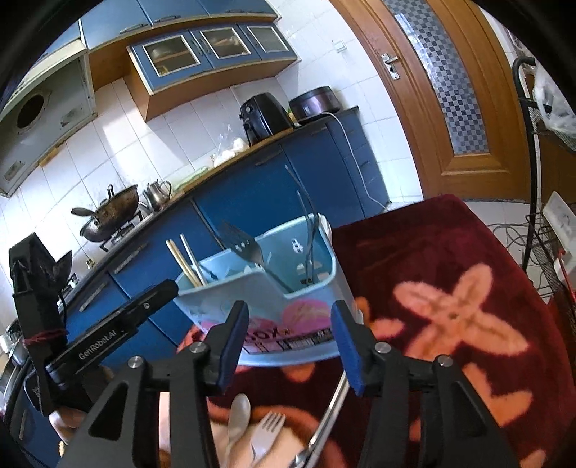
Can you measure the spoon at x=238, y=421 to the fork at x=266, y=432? around 4.2 cm
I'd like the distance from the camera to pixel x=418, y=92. around 86.5 cm
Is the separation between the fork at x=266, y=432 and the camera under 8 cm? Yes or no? no
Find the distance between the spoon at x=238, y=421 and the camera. around 18.1 cm
